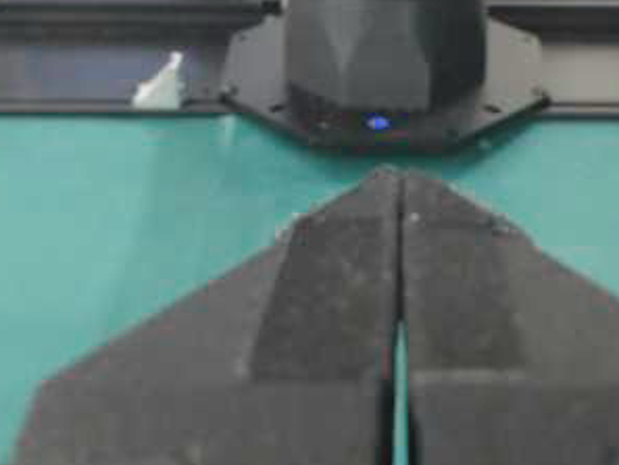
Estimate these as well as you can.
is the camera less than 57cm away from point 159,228 no
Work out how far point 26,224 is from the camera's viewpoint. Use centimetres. 72.1cm.
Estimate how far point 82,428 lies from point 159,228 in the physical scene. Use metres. They're about 0.630m apart.
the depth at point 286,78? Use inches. Looks like 32.5in.
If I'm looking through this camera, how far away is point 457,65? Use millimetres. 785mm.
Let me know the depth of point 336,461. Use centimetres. The depth is 8.8cm.
